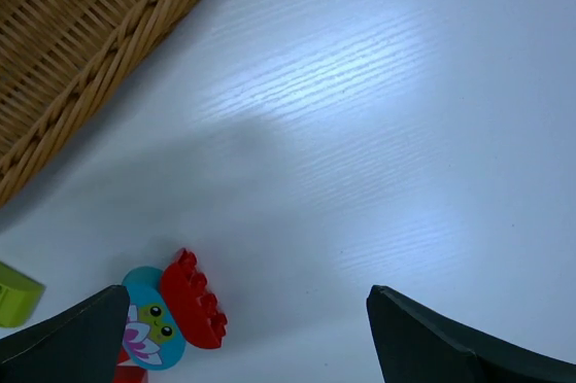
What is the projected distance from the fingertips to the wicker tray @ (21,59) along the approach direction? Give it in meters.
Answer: 0.152 m
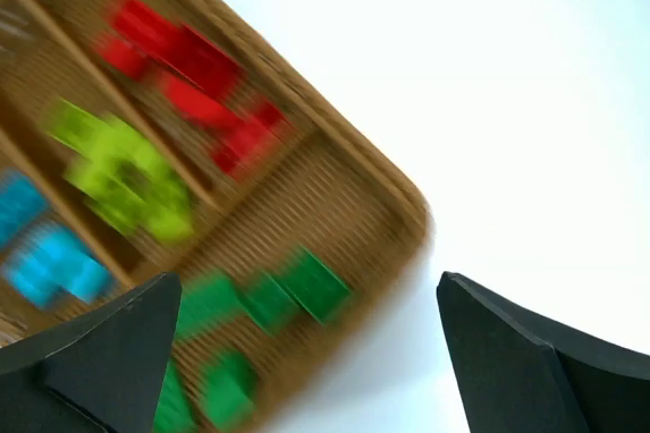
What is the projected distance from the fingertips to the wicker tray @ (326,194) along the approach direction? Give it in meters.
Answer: 0.158 m
